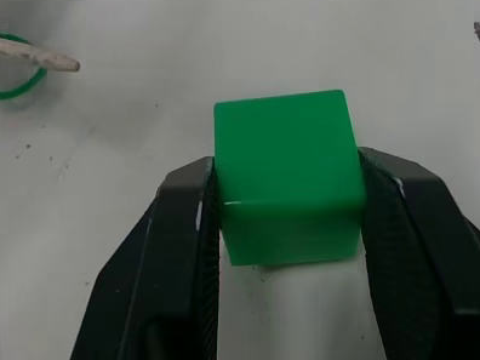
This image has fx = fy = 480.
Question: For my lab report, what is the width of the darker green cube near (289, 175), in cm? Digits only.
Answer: 2.7

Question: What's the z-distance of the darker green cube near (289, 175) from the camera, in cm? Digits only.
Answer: 8.9

